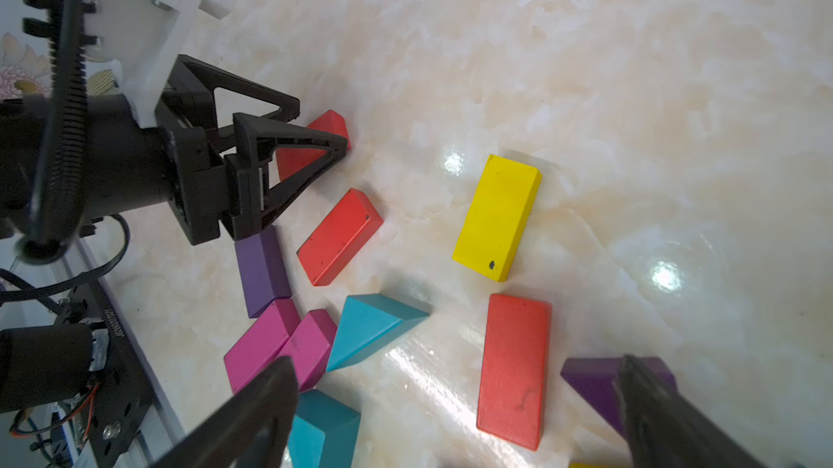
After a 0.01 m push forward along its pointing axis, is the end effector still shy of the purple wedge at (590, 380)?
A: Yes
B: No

A

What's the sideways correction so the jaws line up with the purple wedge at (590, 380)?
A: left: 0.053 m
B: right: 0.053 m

B

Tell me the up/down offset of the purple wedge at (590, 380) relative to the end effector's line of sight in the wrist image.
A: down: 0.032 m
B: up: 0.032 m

A

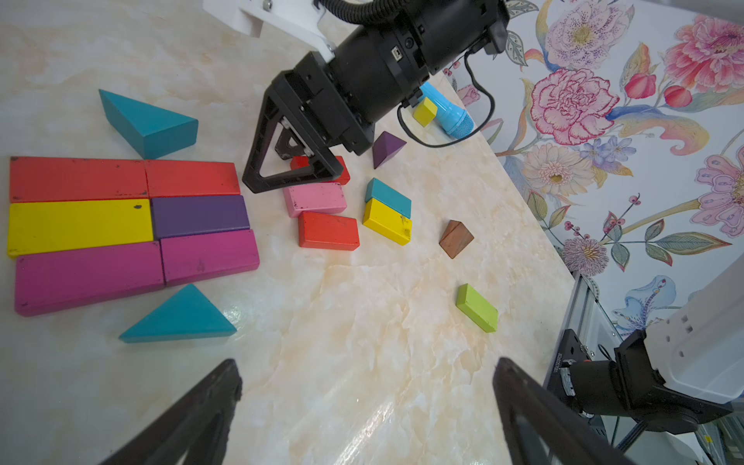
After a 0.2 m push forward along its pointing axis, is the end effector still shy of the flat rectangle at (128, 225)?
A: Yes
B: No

B

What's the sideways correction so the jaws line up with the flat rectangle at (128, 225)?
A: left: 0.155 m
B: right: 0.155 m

A

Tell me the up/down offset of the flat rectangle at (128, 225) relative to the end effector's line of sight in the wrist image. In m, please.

up: 0.012 m

